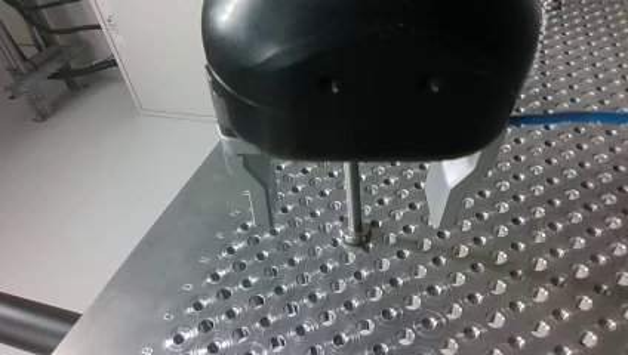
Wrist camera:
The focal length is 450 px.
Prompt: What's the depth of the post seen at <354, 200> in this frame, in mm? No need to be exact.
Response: 251

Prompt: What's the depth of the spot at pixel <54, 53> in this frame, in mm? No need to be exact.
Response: 1824

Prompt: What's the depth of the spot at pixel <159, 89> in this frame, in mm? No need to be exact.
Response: 1645

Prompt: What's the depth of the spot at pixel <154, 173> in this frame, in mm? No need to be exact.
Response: 1479

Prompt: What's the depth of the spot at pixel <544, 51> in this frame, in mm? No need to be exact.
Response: 413

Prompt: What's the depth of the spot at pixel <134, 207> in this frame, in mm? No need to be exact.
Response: 1370

